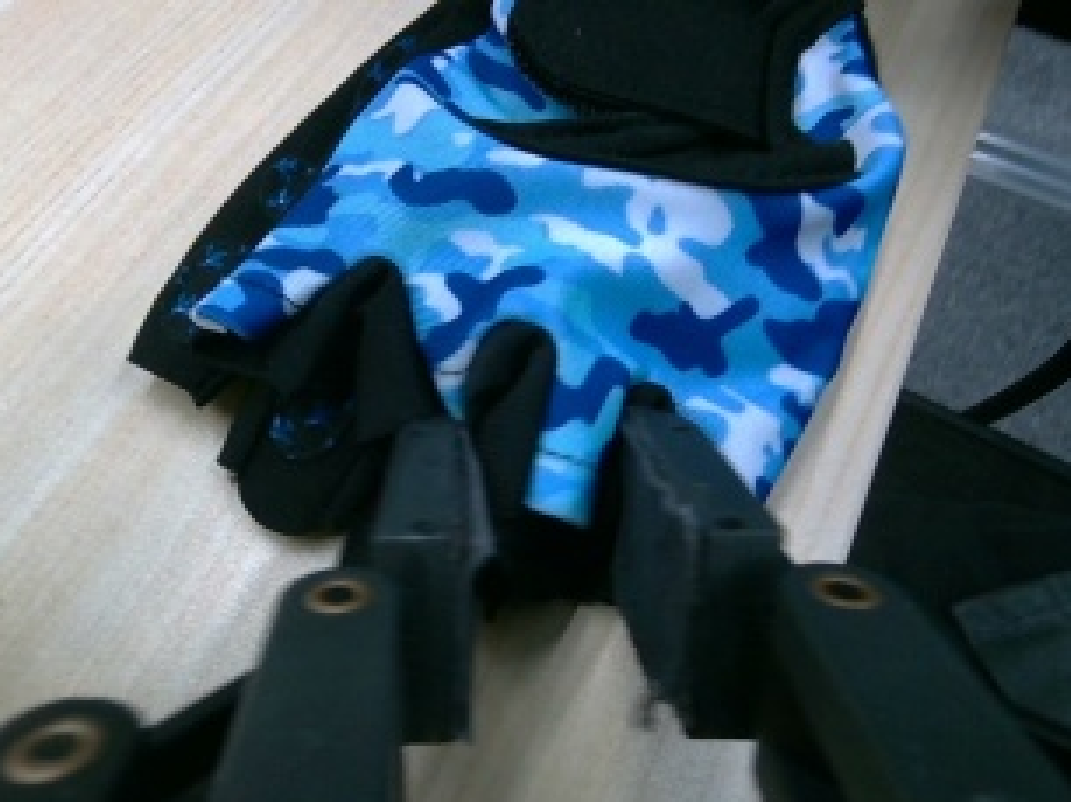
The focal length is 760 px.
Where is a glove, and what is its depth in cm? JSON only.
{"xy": [561, 218], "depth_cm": 11.5}
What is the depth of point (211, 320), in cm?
10.7
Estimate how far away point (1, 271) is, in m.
0.130
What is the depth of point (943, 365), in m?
0.905
